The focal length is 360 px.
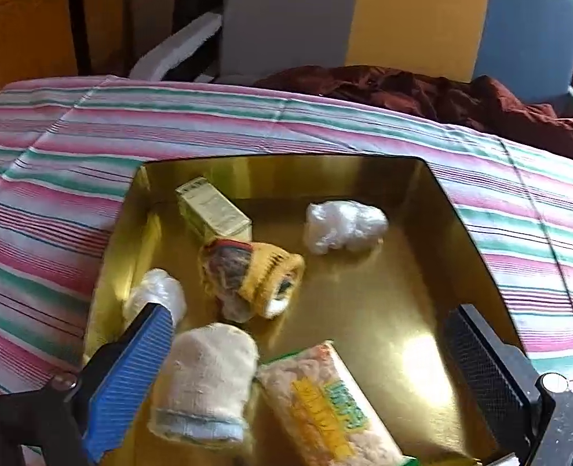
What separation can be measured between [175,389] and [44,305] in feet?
0.53

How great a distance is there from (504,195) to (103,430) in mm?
455

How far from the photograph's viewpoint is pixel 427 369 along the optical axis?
0.24m

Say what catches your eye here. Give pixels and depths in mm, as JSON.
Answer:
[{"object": "yellow pouch", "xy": [252, 275], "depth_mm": 238}, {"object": "snack packet", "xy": [334, 413], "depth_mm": 188}, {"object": "white wad", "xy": [345, 224], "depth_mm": 288}, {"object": "cream cloth roll", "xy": [205, 385], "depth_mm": 179}, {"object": "gold tray", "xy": [431, 215], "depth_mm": 312}, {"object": "small green box", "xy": [212, 210], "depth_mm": 293}]

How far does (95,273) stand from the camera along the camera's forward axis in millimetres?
277

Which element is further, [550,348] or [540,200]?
[540,200]

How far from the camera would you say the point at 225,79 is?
0.97m

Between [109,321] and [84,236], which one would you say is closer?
[109,321]

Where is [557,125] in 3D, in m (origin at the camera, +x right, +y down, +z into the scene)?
(0.545, -0.208, 0.542)

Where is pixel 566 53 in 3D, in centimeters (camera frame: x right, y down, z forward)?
(87.6, -54.7, 74.7)

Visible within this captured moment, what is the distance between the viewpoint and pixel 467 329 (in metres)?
0.09

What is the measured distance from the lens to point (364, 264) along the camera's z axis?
30.2 cm

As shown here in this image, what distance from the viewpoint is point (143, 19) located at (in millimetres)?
1146

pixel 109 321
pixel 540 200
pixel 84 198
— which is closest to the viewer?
pixel 109 321

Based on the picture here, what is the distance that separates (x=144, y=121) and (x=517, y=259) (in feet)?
1.59

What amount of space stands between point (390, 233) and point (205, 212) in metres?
0.17

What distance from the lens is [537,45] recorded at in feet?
2.49

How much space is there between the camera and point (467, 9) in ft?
2.47
